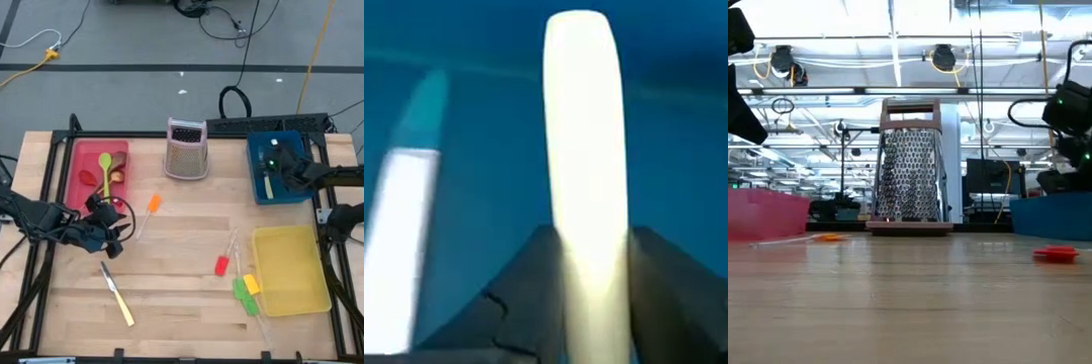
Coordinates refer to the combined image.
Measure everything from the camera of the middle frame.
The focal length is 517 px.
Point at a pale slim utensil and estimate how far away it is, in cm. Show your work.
Position in the image: (388, 252)
Endpoints: (370, 210), (430, 220)
Span in pixels = √((430 - 370)² + (220 - 210)²) = 61 px
Real span ≈ 1.8 cm
Distance from the camera = focal length · real span / span in pixels = 517 · 1.8 / 61 = 15.3 cm
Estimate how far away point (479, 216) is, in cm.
16.4
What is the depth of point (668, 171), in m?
0.185
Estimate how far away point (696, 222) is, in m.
0.178
